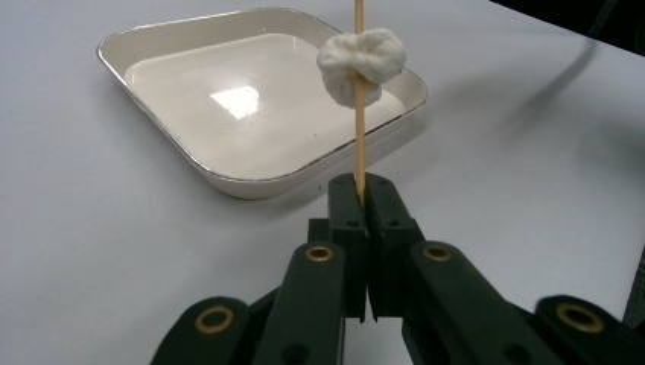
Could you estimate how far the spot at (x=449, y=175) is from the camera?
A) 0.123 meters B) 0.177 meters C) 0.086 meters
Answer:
B
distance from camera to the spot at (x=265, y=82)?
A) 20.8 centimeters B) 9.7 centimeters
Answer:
A
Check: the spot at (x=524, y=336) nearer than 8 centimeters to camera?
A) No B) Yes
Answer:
B
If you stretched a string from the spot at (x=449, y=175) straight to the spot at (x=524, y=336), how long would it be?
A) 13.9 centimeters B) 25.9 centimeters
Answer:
A
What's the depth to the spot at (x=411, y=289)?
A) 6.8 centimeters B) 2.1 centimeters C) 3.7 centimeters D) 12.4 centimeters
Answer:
A
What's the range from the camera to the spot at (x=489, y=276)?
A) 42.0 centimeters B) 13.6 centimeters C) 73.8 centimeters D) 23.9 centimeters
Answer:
B
